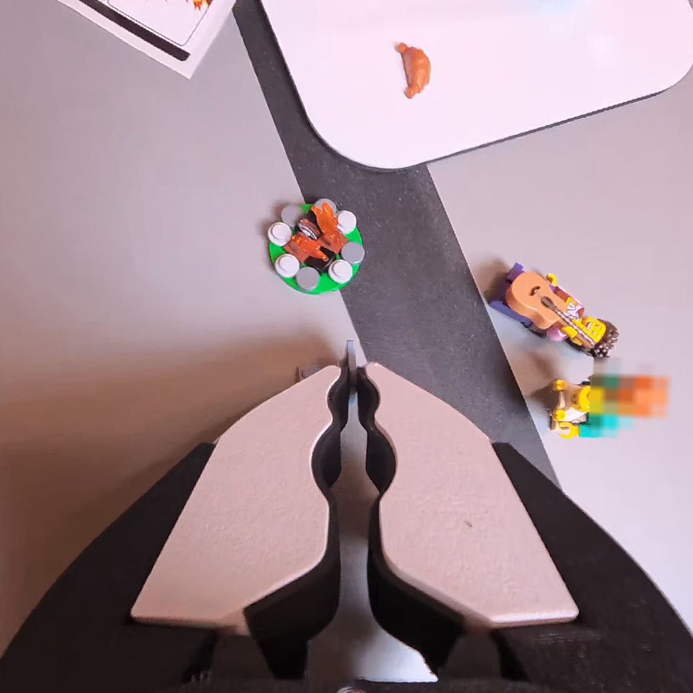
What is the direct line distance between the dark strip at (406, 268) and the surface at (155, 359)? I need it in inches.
~3.6 inches
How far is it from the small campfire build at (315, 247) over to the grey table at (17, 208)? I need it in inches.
~4.0 inches
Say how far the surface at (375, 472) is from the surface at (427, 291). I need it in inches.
~3.3 inches
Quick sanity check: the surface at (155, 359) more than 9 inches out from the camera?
no
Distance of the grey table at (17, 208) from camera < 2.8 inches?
no
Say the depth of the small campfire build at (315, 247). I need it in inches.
~6.1 inches
